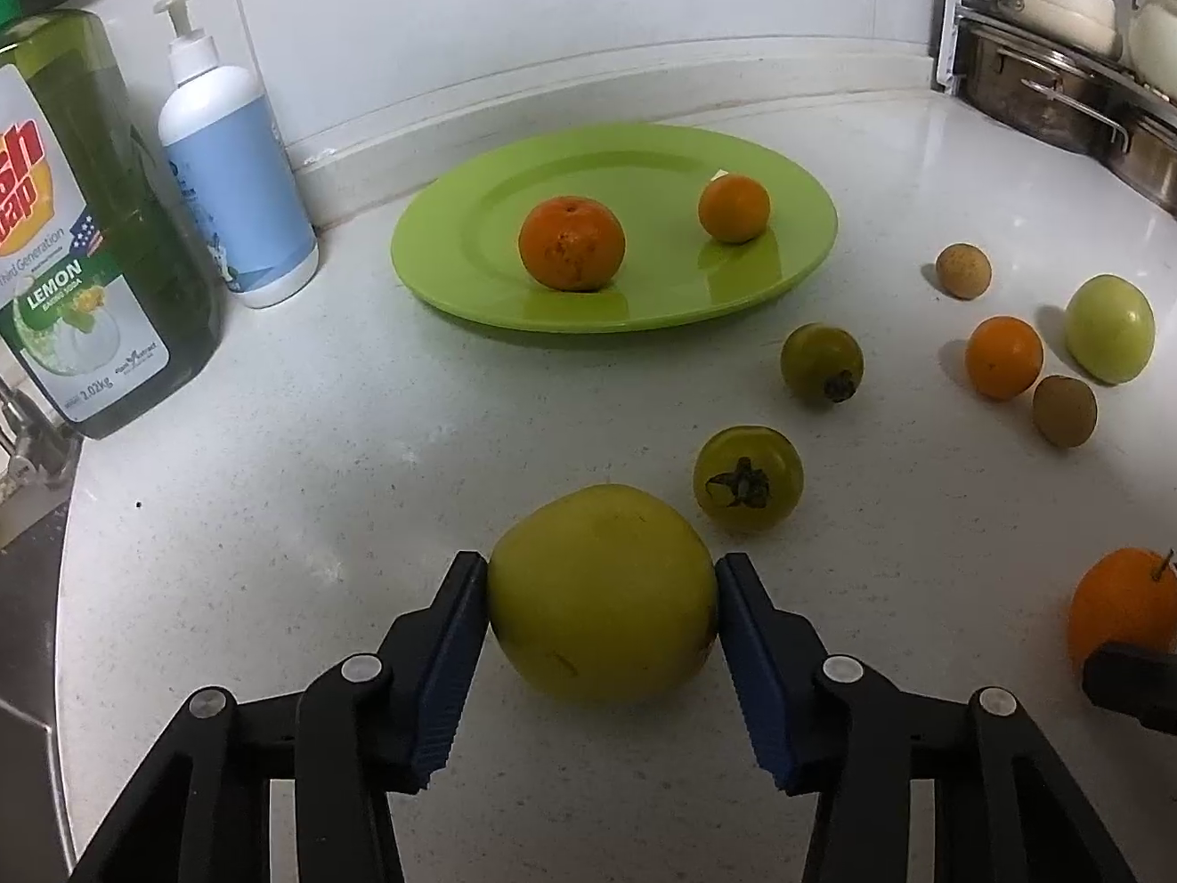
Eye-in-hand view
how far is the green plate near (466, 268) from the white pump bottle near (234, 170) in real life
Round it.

13 cm.

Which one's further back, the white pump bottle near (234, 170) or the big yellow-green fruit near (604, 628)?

The white pump bottle.

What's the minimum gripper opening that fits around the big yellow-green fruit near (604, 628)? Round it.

5 cm.

